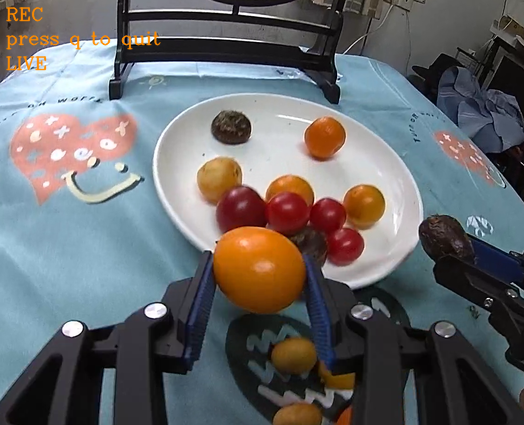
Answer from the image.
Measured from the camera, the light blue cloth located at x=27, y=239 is 6.8 inches away.
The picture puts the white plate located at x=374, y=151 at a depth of 12.3 inches.
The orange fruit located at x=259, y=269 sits 4.0 inches from the camera.
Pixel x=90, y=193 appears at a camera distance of 8.6 inches.
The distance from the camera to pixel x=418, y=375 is 2.6 inches.
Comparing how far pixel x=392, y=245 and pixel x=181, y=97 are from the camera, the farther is pixel x=181, y=97.
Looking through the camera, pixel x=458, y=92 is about 35.7 inches away.
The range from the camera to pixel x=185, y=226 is 7.1 inches.
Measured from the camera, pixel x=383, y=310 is 8.1 inches away.
